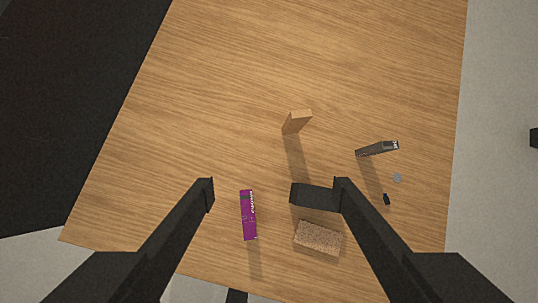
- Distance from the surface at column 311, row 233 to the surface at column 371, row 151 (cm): 20.0
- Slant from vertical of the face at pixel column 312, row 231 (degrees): 90
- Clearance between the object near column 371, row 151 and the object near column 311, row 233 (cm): 16.5
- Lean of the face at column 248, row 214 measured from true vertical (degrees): 90
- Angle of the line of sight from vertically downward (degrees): 11
